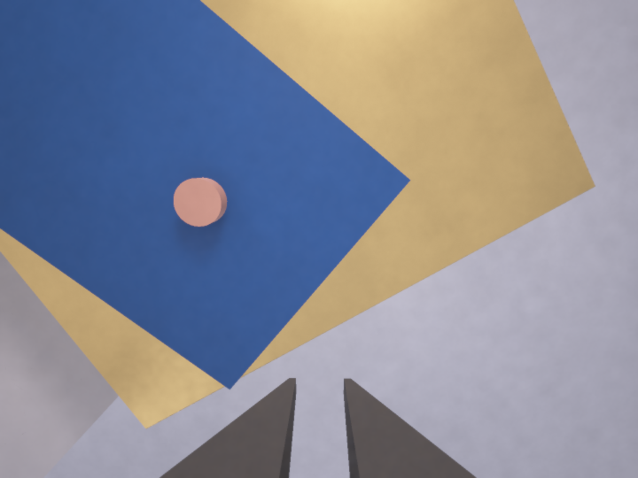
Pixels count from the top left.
Determine the axial distance between the fingertips and the spot at [155, 348]. Report lengths in inches.
Answer:
11
Determine the axial distance between the fingertips and the cylinder. Report lengths in inches.
Answer:
10
Determine the axial distance between the fingertips and the spot at [520, 197]. Report lengths in inches.
Answer:
11
